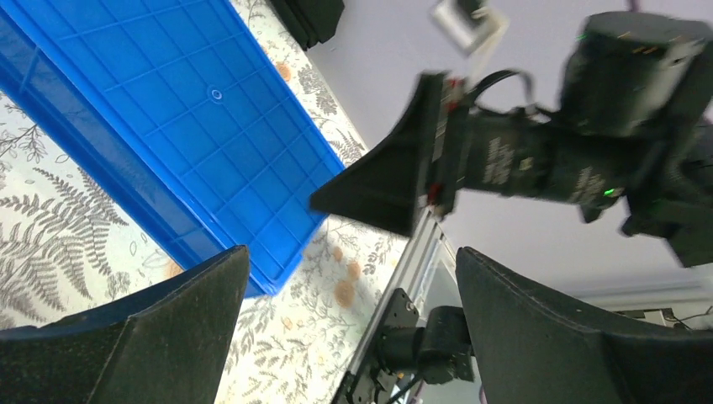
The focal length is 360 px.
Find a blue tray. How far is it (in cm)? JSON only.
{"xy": [145, 79], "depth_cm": 28.2}
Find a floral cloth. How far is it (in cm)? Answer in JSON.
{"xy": [80, 257], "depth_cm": 28.7}
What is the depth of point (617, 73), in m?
0.19
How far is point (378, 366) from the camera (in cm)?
50.7
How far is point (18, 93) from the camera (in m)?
0.28
